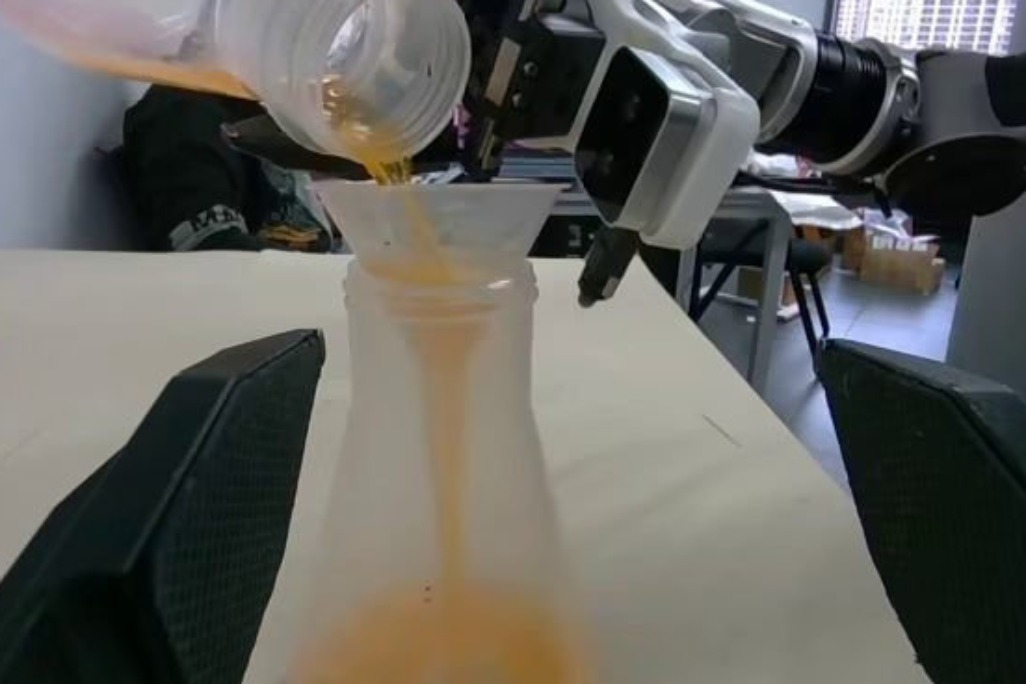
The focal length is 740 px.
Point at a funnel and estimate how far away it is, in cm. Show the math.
Location: (473, 225)
Opposite edges: (342, 230), (537, 232)
Size in the image = sqrt((537 - 342)^2 + (232 - 230)^2) = 195 px
Physical size ≈ 4.1 cm
Depth = focal length * physical size / size in the image = 740 * 4.1 / 195 = 15.6 cm
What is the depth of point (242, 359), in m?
0.082
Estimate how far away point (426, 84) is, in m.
0.170
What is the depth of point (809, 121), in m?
0.312
